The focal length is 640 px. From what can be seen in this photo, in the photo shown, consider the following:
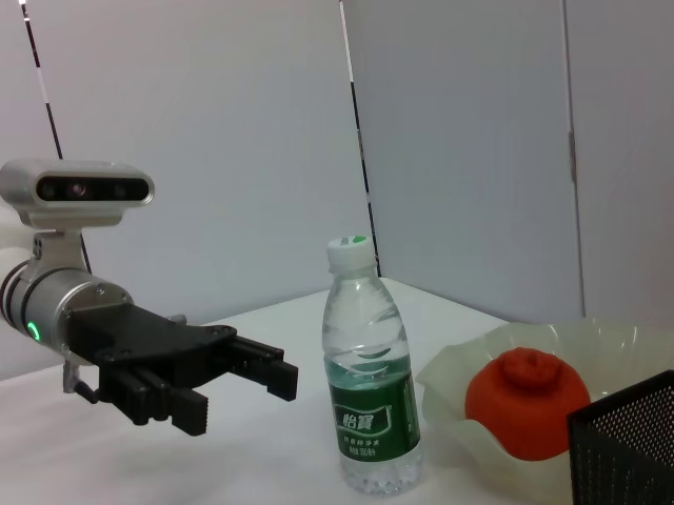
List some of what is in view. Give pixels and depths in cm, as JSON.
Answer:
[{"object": "plate", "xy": [610, 346], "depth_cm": 52.7}, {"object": "bottle", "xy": [369, 388], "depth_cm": 42.4}, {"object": "orange", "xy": [526, 400], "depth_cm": 45.2}]

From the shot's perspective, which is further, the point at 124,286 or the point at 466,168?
the point at 124,286

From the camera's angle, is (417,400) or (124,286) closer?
(417,400)

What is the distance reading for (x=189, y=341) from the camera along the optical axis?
15.49 inches

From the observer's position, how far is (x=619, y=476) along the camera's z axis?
0.282 meters

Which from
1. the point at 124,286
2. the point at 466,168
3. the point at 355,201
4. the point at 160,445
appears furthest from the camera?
the point at 355,201

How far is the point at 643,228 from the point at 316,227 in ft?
1.643

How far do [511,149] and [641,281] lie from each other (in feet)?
0.624

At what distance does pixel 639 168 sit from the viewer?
1.740ft

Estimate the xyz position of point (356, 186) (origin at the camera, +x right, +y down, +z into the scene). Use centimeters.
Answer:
(1.9, -10.2, 96.1)

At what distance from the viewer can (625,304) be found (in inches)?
22.69

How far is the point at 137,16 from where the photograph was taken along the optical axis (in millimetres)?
804

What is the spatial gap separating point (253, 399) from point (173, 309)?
0.304 meters

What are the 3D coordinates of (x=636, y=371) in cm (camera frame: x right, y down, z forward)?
(23.2, 9.3, 51.0)

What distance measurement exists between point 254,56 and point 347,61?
0.137m

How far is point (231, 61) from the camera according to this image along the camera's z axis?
0.859 m

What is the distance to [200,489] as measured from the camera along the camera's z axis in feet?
1.598

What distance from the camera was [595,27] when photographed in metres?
0.536
